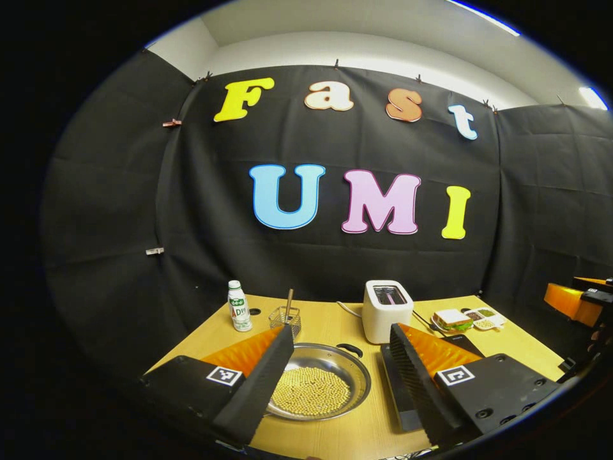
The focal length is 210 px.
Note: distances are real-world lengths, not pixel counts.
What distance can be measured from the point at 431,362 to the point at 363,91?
1.192 m

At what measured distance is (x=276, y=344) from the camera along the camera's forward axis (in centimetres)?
11.4

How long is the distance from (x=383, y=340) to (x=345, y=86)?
1.278 meters

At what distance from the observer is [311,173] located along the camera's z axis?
88.3cm

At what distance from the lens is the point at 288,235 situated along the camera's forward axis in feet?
3.010

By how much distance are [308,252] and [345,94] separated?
92.4 cm

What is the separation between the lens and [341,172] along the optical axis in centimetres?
87.3

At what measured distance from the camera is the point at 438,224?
2.783ft

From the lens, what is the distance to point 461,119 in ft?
2.516

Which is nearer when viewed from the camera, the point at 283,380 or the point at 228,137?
the point at 283,380

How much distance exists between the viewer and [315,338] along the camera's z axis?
58.3 cm

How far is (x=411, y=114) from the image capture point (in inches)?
31.95

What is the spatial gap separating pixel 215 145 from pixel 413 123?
1.002m

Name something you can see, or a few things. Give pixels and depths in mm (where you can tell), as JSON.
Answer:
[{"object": "dark handle", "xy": [350, 348]}, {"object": "wooden desk", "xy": [354, 429]}, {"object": "induction cooktop", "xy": [398, 397]}, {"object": "pot", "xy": [320, 381], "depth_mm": 373}]

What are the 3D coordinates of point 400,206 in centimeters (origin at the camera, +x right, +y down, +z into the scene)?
(41.7, -12.6, 86.0)

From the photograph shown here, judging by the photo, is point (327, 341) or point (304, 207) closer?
point (327, 341)

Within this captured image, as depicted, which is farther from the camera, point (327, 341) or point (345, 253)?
point (345, 253)

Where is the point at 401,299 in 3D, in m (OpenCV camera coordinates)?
(0.266, 0.232, 0.521)
